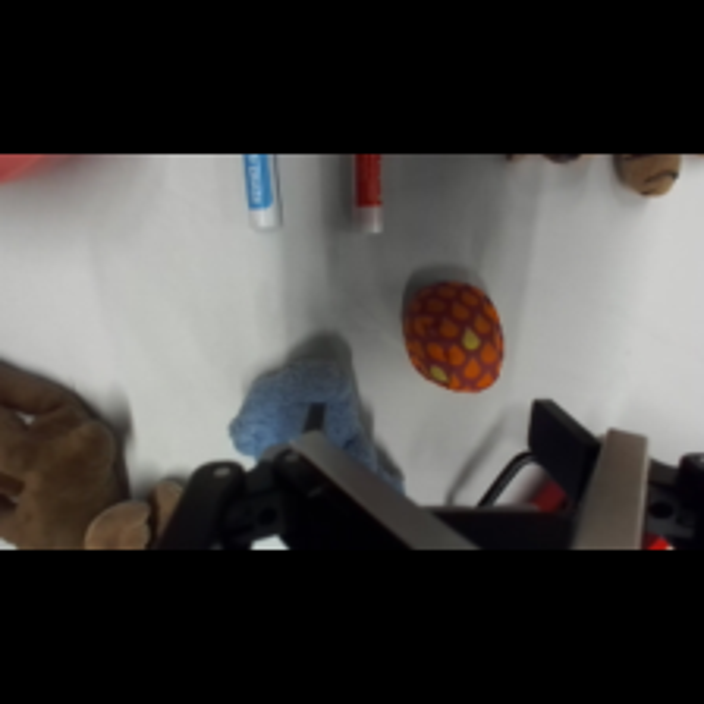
Query: Estimate the real-world distance between the red ball at (454, 334) and the blue plush toy at (297, 391).
A. 17.1 centimetres
B. 10.0 centimetres
Result: B
Query: Estimate the real-world distance between the surface at (463, 485) and the surface at (589, 388).
A. 12.2 centimetres
B. 7.6 centimetres
Result: A
Query: Estimate the real-world distance between the surface at (341, 359) and the surface at (275, 271).
A. 13.4 centimetres
B. 7.5 centimetres
C. 4.2 centimetres
D. 2.4 centimetres
Result: B
Query: Estimate the real-world distance between the surface at (466, 447) and the surface at (51, 419).
A. 14.2 centimetres
B. 29.3 centimetres
C. 60.5 centimetres
D. 6.9 centimetres
Result: B
Query: What distance separates the surface at (589, 388) from the camera?
A. 14.7 centimetres
B. 28.5 centimetres
C. 7.6 centimetres
Result: B
Query: Does the red ball at (454, 334) or the surface at (315, 319) sit farther from the camera?
A. the red ball at (454, 334)
B. the surface at (315, 319)
Result: B
Query: the depth at the blue plush toy at (297, 391)?
A. 36.5 centimetres
B. 23.5 centimetres
Result: B
Query: Checking: how far is the surface at (463, 485) from my camera right now?
A. 60.5 centimetres
B. 31.1 centimetres
Result: B
